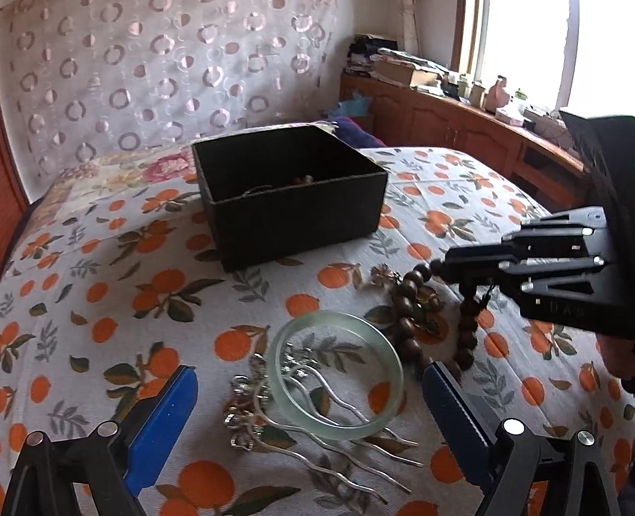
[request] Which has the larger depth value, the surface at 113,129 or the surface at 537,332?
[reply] surface at 113,129
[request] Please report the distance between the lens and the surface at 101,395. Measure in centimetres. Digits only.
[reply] 12.2
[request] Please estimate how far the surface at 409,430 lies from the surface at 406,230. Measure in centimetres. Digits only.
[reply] 17.2
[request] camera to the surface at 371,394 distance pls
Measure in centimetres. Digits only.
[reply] 14.0
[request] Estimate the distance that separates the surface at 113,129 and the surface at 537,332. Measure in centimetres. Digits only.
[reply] 222.9
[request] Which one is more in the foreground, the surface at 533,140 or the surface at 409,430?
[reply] surface at 409,430
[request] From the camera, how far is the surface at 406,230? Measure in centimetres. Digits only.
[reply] 25.3
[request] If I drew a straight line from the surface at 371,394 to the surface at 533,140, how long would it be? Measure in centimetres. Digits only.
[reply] 137.6
